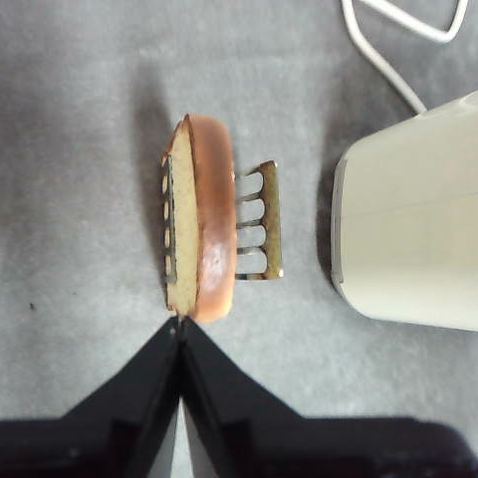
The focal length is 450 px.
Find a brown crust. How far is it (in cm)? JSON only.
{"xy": [213, 159], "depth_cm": 20.1}
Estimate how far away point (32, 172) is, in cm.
31.3
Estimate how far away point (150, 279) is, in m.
0.332
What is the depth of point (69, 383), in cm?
30.8
